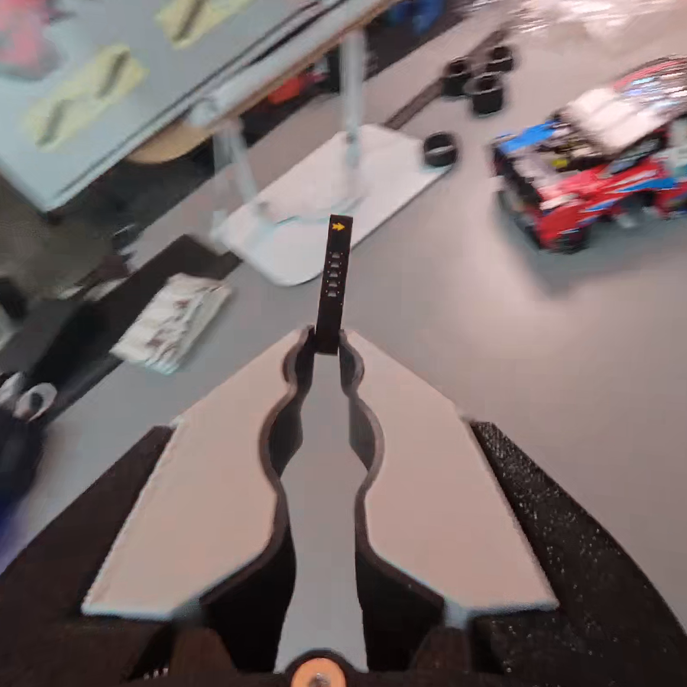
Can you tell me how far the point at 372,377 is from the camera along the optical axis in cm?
11.1

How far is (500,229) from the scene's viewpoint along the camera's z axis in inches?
16.83

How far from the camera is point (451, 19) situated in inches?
26.80

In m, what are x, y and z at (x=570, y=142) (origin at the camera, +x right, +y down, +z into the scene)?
(0.175, -0.151, 0.385)

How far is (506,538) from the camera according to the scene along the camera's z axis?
0.071 meters

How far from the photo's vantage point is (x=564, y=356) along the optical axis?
333mm

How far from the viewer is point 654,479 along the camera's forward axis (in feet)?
0.879

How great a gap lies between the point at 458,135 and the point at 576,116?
15.7 cm

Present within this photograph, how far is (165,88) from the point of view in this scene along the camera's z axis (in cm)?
33.6

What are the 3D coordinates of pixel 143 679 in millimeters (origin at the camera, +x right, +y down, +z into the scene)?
(-22, 37, 49)

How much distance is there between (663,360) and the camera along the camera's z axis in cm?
31.1

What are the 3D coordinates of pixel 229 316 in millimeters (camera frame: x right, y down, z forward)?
(-110, -22, 461)

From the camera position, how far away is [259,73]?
358 millimetres
